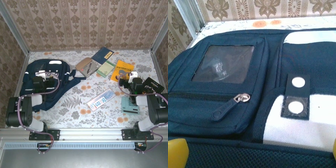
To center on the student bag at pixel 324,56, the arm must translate right.
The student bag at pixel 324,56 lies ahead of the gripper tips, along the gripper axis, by 108 mm.
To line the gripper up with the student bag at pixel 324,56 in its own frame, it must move 32 mm up.
